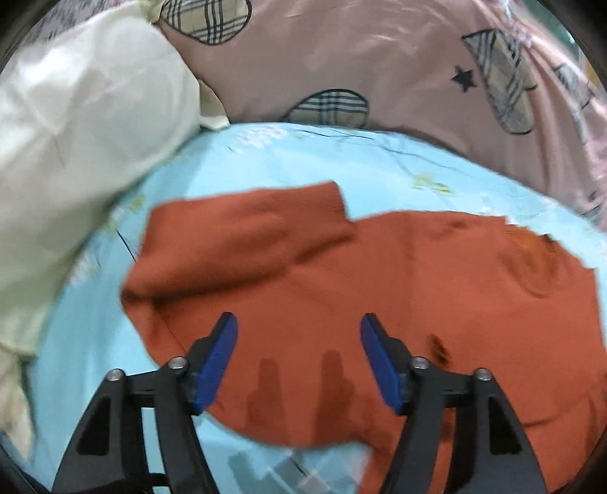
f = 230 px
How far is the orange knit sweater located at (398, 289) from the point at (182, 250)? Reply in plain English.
170 mm

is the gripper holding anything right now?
No, the jaws look empty

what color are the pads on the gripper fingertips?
Blue

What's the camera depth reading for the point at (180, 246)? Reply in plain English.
Estimated at 167 mm.

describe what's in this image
A two-fingered gripper is over a rust-orange garment spread on a light blue floral sheet, with a white cloth on the left and a pinkish fabric with plaid patches and a star at the back.

